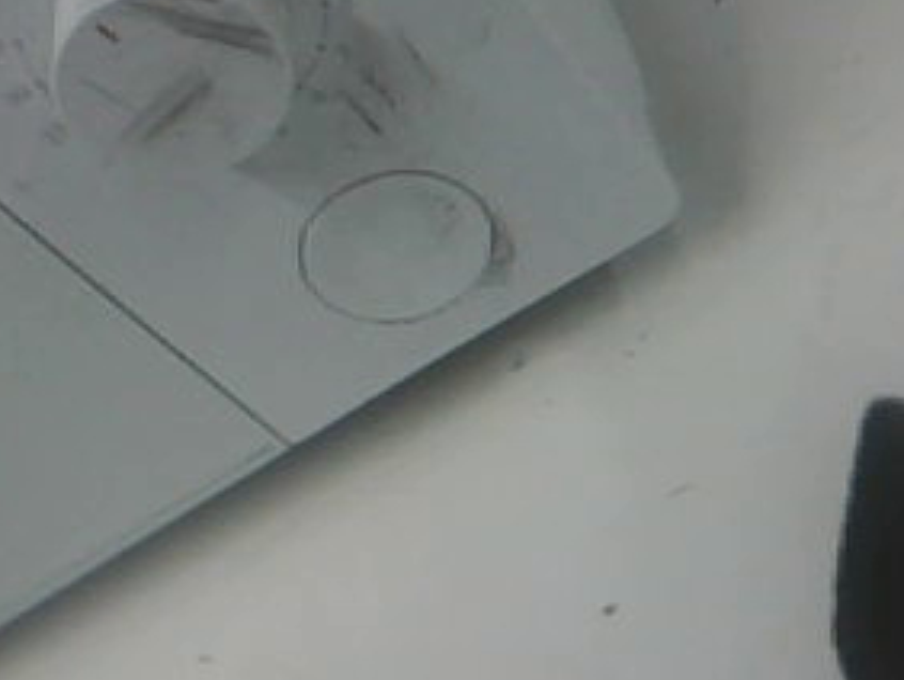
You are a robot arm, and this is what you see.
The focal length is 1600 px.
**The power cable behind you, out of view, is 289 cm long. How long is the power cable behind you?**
289 cm

**Depth to the round white push button seen at (399, 255), please. [meters] A rough figure will do.**
0.29

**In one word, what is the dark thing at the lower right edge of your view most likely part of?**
Gripper

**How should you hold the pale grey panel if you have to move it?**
Firmly, by its edges.

**How wide is the round white push button seen at (399, 255), for grasping purposes in meters? A rough figure will do.**
0.04

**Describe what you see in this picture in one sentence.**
A pale grey panel with a thin seam, a round outline and a scuffed, curved-walled feature rests on an off-white surface marked with small specks, with a dark object at the right edge.

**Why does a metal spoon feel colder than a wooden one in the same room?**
Metal conducts heat away from your hand faster than wood does.

